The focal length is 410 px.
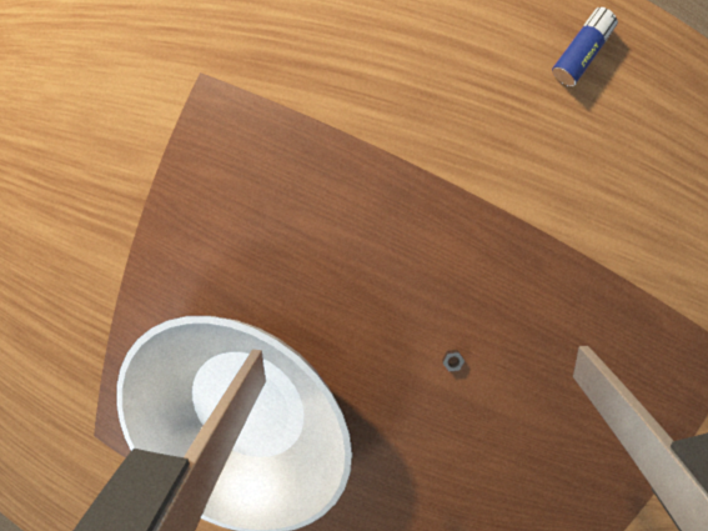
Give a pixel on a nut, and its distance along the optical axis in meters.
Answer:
(457,364), 0.200 meters

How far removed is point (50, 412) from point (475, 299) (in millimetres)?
313

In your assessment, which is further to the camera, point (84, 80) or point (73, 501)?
point (73, 501)

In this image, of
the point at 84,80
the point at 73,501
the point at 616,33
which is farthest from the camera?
the point at 73,501

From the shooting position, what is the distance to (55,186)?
21.4 centimetres

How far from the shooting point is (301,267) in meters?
0.204

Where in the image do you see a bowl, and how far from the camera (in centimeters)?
(276, 440), 21.6 centimeters

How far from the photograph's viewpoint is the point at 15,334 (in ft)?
0.774

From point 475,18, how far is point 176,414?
26.9cm

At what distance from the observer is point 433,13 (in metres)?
0.178

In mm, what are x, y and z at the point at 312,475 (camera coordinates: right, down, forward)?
(-24, 112, 201)

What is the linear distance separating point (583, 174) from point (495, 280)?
0.073m

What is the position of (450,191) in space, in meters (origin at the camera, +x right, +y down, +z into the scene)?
(0.046, -0.035, 0.191)

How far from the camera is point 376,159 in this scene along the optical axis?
0.630ft

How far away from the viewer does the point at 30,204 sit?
0.716 ft

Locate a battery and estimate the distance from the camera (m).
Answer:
(585,46), 0.159 m

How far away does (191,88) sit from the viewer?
19.7cm

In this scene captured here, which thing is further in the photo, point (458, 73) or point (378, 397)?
point (378, 397)

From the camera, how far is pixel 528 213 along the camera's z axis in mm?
189

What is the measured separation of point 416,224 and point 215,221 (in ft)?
0.337
